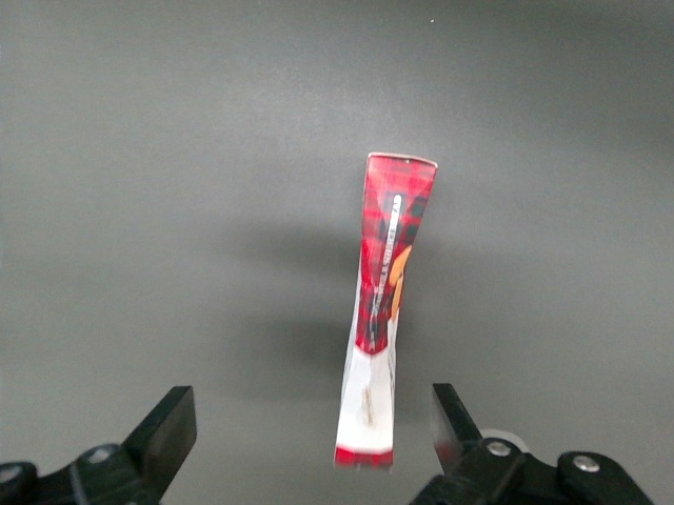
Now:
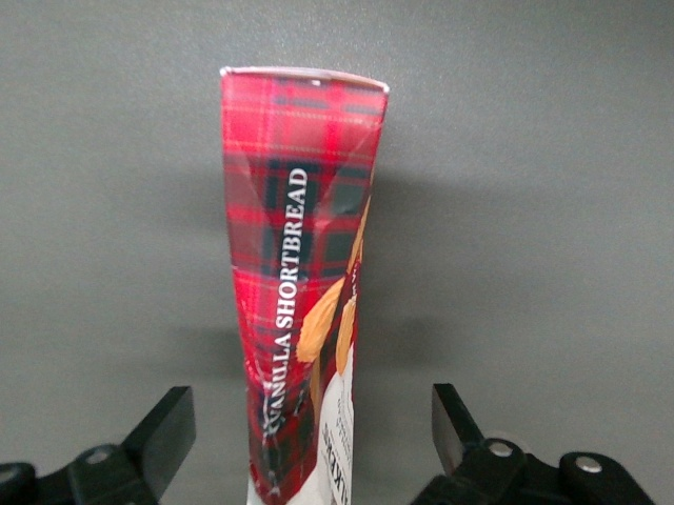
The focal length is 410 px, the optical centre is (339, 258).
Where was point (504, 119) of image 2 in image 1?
[497, 176]
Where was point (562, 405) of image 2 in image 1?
[533, 362]
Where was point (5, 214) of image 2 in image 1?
[200, 214]
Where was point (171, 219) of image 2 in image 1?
[295, 223]
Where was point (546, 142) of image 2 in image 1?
[521, 191]
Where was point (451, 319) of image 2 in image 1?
[460, 297]
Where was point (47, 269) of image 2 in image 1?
[217, 248]
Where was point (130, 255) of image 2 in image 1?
[267, 243]
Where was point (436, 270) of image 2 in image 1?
[452, 265]
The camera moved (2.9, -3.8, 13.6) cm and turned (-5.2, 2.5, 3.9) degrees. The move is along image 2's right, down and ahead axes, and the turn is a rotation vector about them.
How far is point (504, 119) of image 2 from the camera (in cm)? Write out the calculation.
Same point in image 1: (497, 176)
Lens distortion: small
Without the rotation = (497, 176) rotated by (5.2, -2.5, -3.9) degrees = (473, 128)
Disparity in x = 473 - 504 = -31 px
Pixels from centre = 473 - 339 = 134 px
Depth = (focal length * move right - pixels from centre * move ahead) / disparity = (410 * 2.9 - 134 * 13.6) / (-31) = (1189 - 1822.4) / (-31) = -633.4 / (-31) = 20.4 cm
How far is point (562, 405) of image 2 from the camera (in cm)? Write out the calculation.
Same point in image 1: (533, 362)
Lens distortion: small
Without the rotation = (533, 362) rotated by (5.2, -2.5, -3.9) degrees = (514, 309)
Disparity in y = 309 - 405 = -96 px
Pixels from centre = 309 - 258 = 51 px
Depth = (focal length * move down - pixels from centre * move ahead) / disparity = (410 * (-3.8) - 51 * 13.6) / (-96) = (-1558 - 693.6) / (-96) = -2251.6 / (-96) = 23.5 cm
